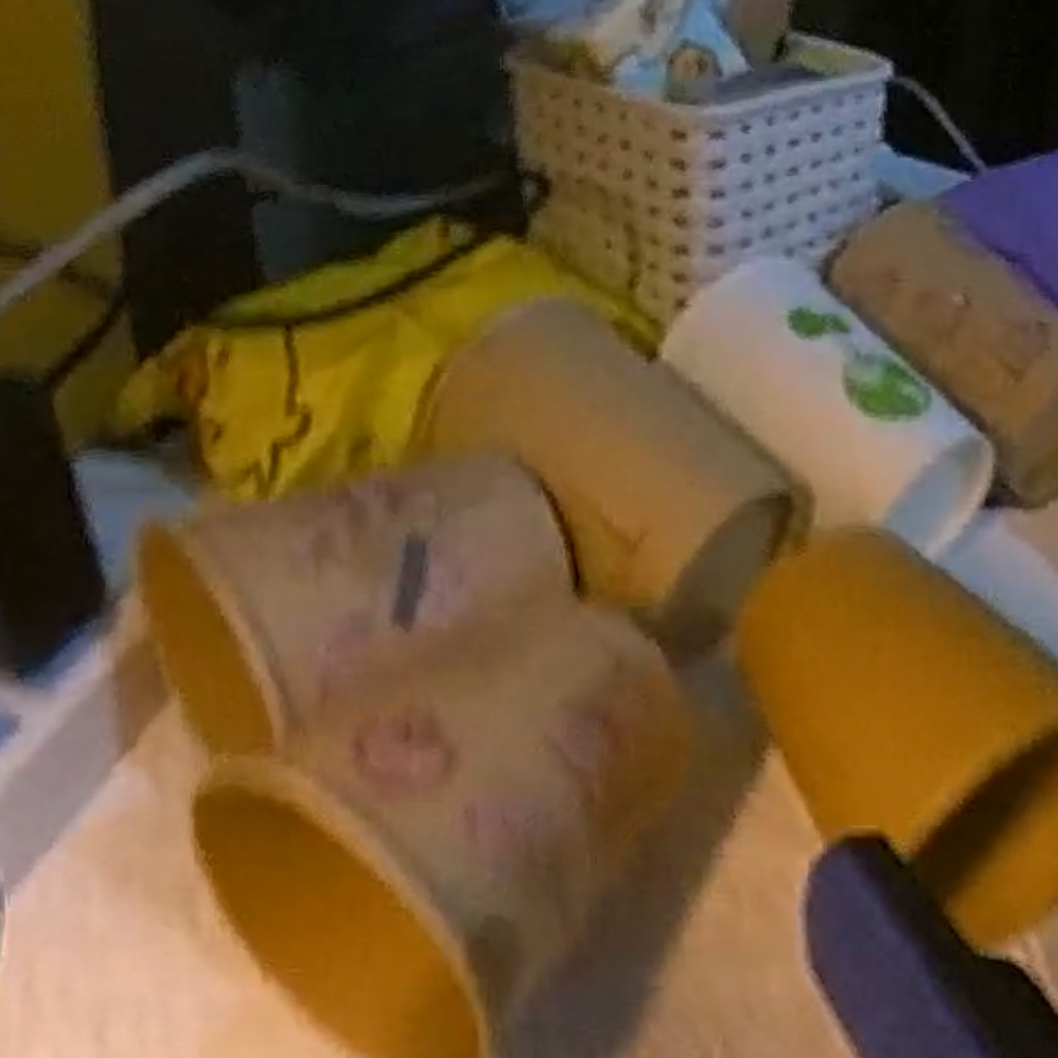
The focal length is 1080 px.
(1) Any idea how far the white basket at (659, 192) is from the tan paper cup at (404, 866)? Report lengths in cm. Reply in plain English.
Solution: 21.8 centimetres
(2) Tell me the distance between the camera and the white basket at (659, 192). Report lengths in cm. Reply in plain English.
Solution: Approximately 29.7 centimetres.
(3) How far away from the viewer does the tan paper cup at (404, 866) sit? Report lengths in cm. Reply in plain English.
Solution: 16.4 centimetres or so.
